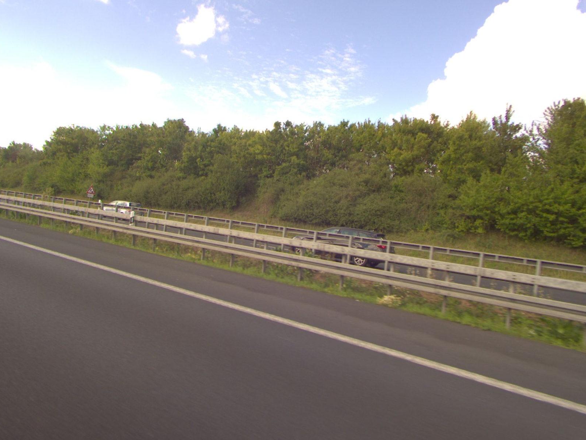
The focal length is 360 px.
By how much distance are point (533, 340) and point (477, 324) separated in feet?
3.27

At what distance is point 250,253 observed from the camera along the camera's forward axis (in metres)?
11.2

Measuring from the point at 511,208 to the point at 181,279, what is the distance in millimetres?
25107

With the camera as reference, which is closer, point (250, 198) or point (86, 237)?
point (86, 237)

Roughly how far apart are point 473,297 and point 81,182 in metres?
60.0

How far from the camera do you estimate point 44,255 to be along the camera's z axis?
910cm

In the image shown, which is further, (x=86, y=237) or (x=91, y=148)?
(x=91, y=148)

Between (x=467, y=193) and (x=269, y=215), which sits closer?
(x=467, y=193)

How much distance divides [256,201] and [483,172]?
22.4 metres

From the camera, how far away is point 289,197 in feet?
120

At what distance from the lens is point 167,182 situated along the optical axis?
4497 centimetres

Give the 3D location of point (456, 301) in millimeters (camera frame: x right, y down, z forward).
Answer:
(4158, 2004, 9152)

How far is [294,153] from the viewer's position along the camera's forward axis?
39.7 metres

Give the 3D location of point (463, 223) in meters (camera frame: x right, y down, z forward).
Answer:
(13.11, 0.30, 27.85)

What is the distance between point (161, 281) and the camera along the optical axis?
25.8 ft

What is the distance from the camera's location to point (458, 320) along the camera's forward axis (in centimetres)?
767

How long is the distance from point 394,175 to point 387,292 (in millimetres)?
30949

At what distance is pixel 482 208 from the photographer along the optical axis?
27069mm

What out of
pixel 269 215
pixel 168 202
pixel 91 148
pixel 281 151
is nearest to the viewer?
pixel 269 215

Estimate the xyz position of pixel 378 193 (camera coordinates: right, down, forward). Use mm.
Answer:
(7899, -2383, 33328)

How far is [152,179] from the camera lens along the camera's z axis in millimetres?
47021

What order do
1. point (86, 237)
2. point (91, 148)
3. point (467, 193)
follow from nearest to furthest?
point (86, 237)
point (467, 193)
point (91, 148)

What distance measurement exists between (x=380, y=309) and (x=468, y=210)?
22.3 m
